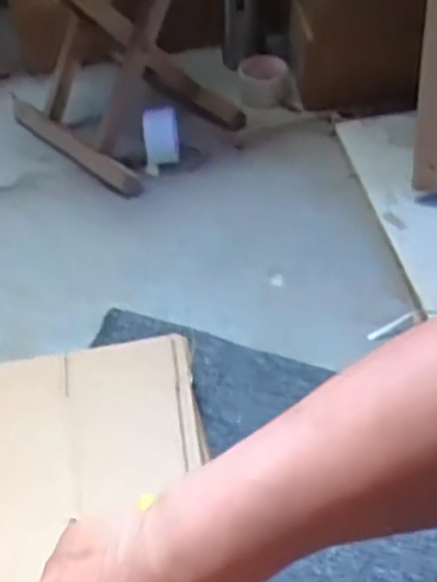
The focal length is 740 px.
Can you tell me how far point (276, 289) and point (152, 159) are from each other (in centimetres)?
37.2

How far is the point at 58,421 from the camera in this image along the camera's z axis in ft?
2.656

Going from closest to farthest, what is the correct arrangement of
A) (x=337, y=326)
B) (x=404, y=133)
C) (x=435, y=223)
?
1. (x=337, y=326)
2. (x=435, y=223)
3. (x=404, y=133)

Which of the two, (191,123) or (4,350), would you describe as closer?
(4,350)

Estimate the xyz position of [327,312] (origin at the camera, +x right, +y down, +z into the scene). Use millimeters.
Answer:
(144, 32, 993)

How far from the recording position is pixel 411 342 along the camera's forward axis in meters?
0.314

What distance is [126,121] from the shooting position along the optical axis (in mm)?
1377

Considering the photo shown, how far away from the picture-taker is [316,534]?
11.28 inches

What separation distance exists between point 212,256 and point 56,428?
379mm

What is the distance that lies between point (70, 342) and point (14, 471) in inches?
11.20

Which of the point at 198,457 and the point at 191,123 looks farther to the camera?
the point at 191,123

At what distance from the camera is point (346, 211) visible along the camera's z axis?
3.730ft

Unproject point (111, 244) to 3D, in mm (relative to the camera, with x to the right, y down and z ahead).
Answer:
(-157, -63, 1107)

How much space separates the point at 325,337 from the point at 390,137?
434 millimetres

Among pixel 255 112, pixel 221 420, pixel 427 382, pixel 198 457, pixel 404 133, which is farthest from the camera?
pixel 255 112

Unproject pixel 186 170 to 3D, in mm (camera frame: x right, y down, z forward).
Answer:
(-55, -191, 1283)

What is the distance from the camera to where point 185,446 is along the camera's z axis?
78.6 cm

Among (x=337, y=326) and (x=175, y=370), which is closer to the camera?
(x=175, y=370)

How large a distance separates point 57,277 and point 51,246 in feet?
0.210

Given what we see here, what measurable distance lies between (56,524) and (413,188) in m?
0.720

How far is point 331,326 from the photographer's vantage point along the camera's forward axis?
97.5cm

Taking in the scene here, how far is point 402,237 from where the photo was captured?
108.5cm

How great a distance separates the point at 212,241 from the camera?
43.13 inches
